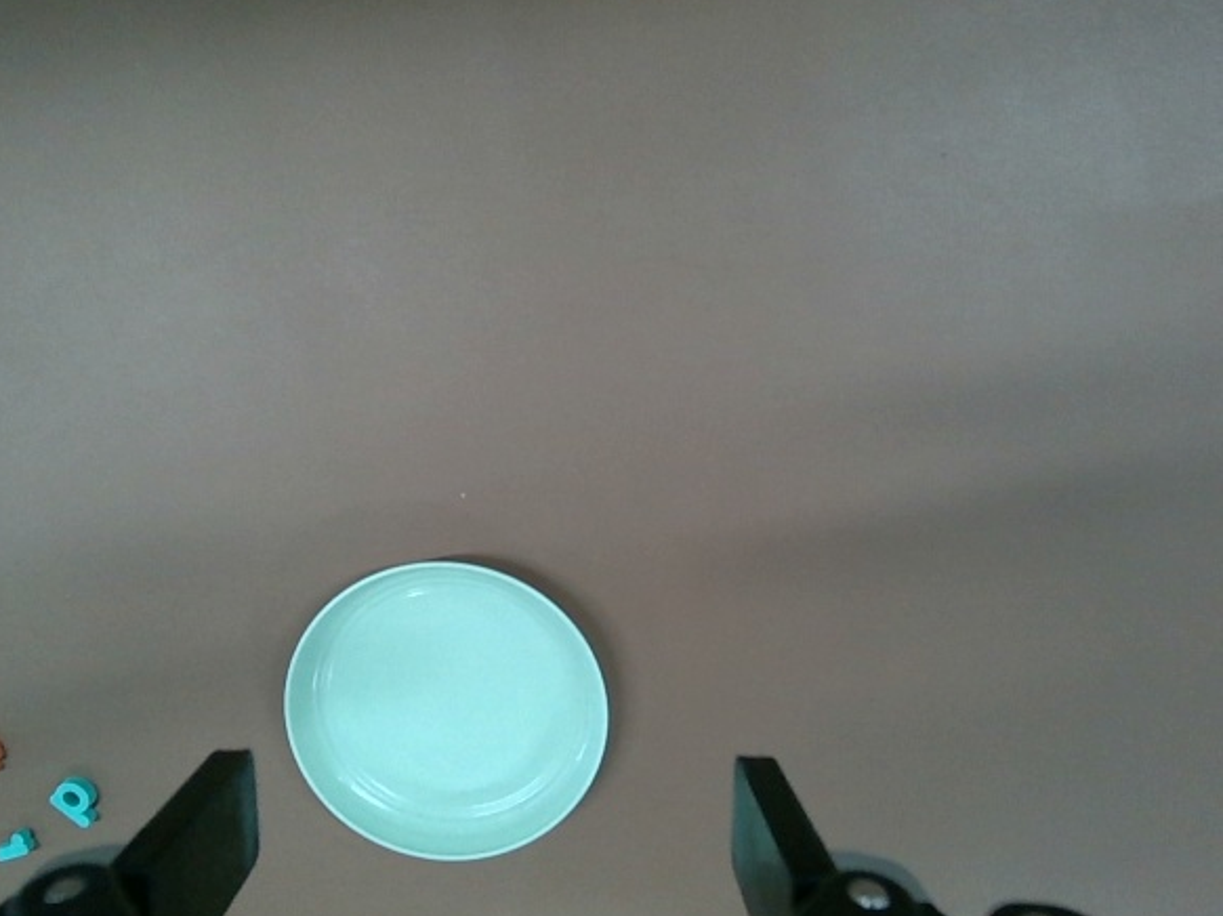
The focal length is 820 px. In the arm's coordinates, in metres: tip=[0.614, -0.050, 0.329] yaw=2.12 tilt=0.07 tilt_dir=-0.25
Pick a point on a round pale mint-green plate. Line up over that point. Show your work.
Round pale mint-green plate: at (446, 694)
Where the gripper would land: (561, 486)
Offset right in the picture ≈ -0.073 m
Offset up in the picture ≈ -0.133 m
Picture right, in the arm's axes = (cos(yaw), sin(yaw)) = (cos(2.12), sin(2.12)) = (-0.522, 0.853)
Picture up, in the arm's axes = (-sin(yaw), cos(yaw)) = (-0.853, -0.522)
Move = offset right × picture right + offset up × picture up = -0.073 × (-0.522, 0.853) + (-0.133) × (-0.853, -0.522) = (0.152, 0.007) m
New position = tip + move = (0.614, -0.050) + (0.152, 0.007) = (0.766, -0.043) m
Length of the move = √(0.152² + 0.007²) = 0.152 m
Already lined up (within 0.02 m)? 0.152 ≥ 0.02, so no
